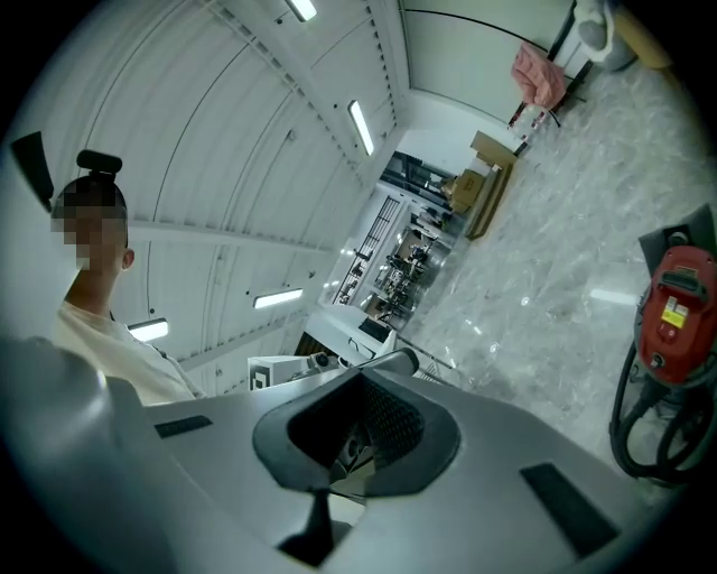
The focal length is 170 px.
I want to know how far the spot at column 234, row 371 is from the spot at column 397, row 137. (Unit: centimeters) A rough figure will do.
Roughly 679 centimeters.
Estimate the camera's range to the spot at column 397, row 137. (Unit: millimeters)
Roughly 3445 millimeters.
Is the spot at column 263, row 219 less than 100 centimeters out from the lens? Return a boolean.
False
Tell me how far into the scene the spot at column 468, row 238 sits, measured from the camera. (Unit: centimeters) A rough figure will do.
Roughly 333 centimeters.
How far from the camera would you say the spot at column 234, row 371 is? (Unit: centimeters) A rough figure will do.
Roughly 300 centimeters.
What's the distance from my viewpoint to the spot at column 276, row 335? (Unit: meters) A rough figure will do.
Roughly 3.94 meters.
